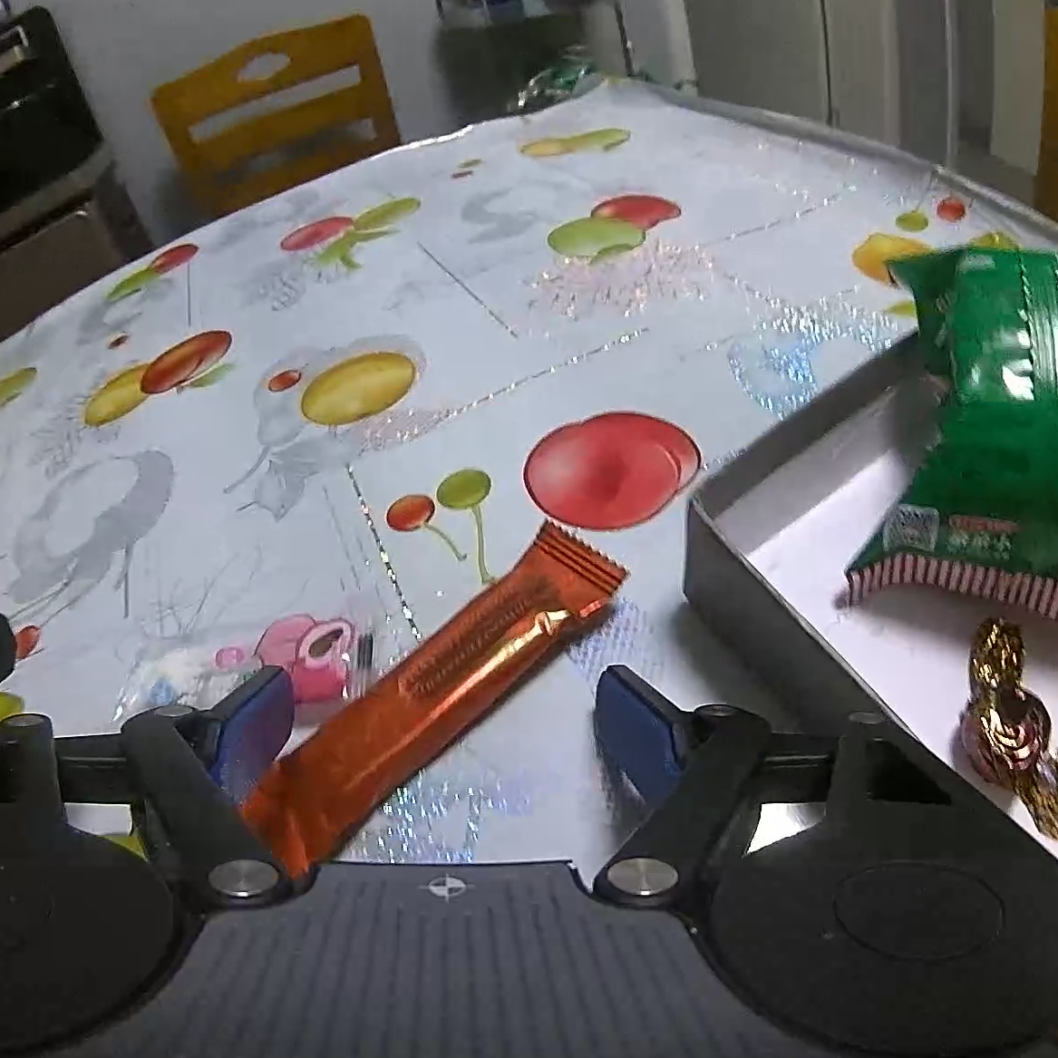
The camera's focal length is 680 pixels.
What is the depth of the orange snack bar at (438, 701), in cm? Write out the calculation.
Physical span ≈ 2.5 cm
Edges: (401, 660), (465, 732)
Apparent span = √((465 − 401)² + (732 − 660)²) = 96 px
Distance from the camera = focal length × physical span ÷ apparent span = 680 × 2.5 ÷ 96 = 17.7 cm
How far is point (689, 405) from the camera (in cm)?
23.2
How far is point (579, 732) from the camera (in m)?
0.161
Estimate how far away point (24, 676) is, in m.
0.222
